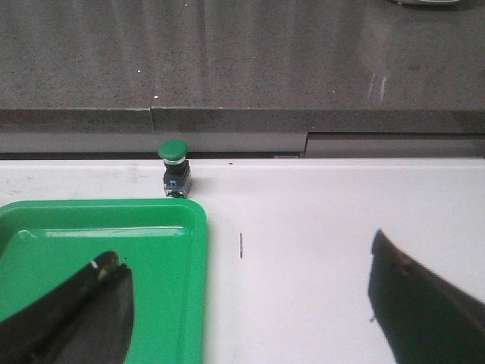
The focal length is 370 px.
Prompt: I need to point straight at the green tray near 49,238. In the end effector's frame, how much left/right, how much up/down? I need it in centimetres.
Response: Move 23.9 cm to the left and 16.6 cm down.

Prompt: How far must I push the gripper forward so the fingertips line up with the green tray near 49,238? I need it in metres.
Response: About 0.304 m along the axis.

